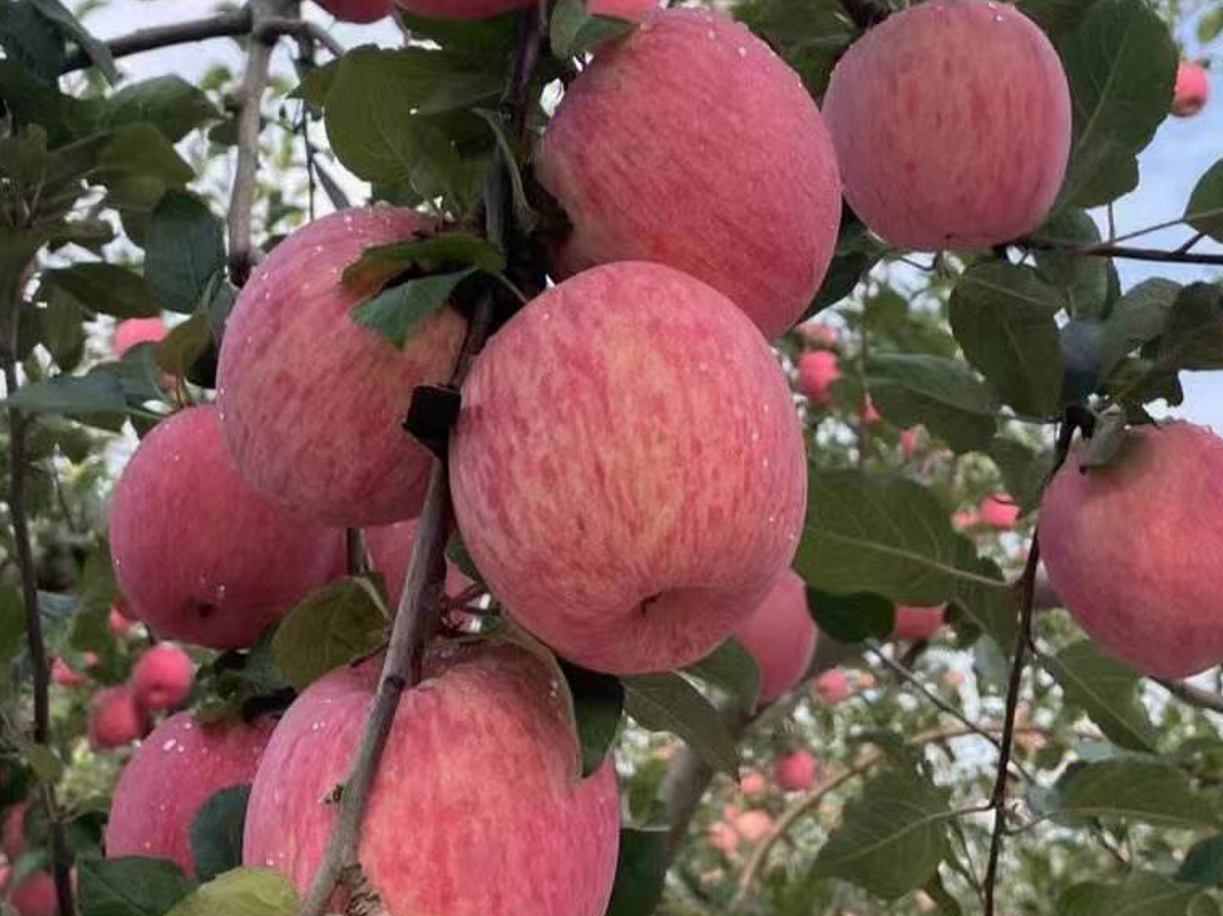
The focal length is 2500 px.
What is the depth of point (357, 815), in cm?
51.5
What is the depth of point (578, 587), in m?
0.550
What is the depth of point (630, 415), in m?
0.549
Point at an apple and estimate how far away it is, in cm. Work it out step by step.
Location: (628, 470)
Endpoints: (610, 265), (647, 670)
Size in pixels = √((647 − 610)² + (670 − 265)²) = 407 px
True size ≈ 9.0 cm
Distance = focal length × true size / size in pixels = 2500 × 9.0 / 407 = 55.3 cm
